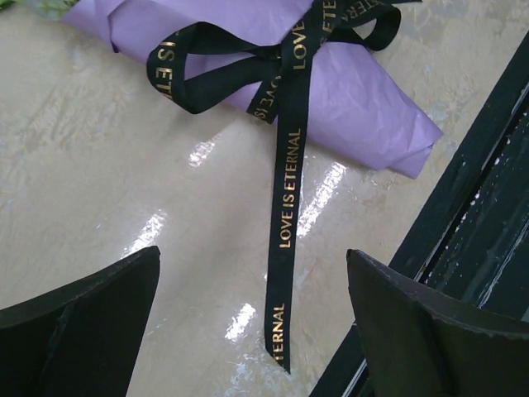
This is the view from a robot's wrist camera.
Q: Give the depth of the black gold-lettered ribbon relative to the camera. [m] Roughly is fine. Number only.
A: 0.24
Q: Tell me which way, left or right, the TCP should go for the black gold-lettered ribbon.
A: right
